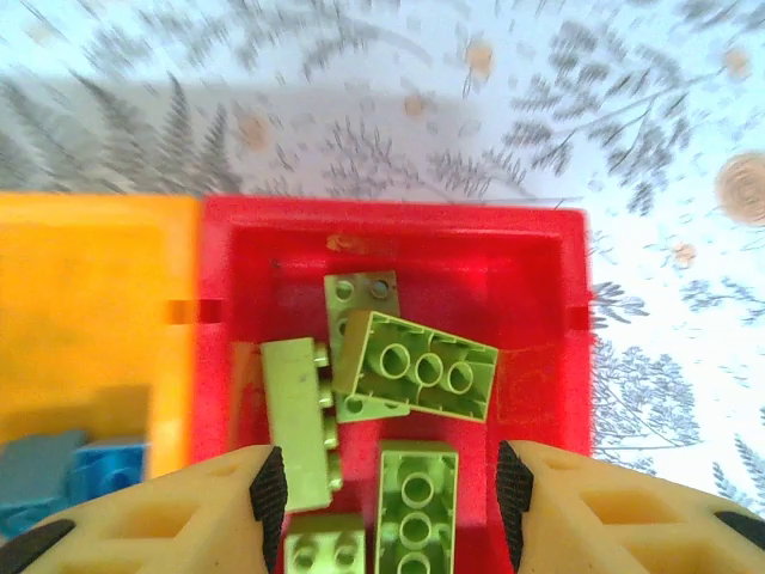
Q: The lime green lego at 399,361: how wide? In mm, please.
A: 31
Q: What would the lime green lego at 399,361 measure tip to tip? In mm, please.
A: 65
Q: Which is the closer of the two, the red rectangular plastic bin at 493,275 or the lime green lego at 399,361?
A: lime green lego
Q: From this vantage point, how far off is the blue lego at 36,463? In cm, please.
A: 17.8
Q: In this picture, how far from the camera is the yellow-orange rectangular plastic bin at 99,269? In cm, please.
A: 20.4
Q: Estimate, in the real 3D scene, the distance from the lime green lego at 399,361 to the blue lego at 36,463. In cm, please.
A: 14.6
